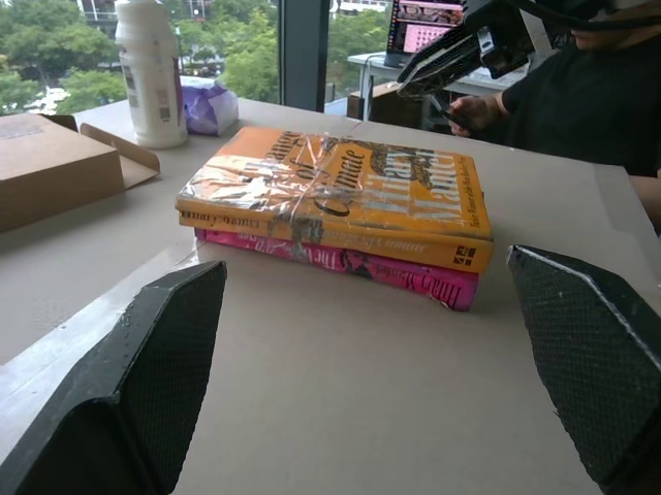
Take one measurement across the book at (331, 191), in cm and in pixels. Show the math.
Actual size: about 23.6 cm
Endpoints: (200, 170), (487, 216)
Apparent size = sqrt((487 - 200)^2 + (216 - 170)^2) = 291 px
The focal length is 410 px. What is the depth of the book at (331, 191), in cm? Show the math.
Distance from the camera = focal length * actual size / apparent size = 410 * 23.6 / 291 = 33.3 cm
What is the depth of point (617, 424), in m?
0.064
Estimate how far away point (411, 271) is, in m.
0.293
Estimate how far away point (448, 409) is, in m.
0.222
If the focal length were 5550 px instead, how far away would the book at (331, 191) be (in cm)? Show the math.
Distance from the camera = focal length * actual size / apparent size = 5550 * 23.6 / 291 = 450.1 cm
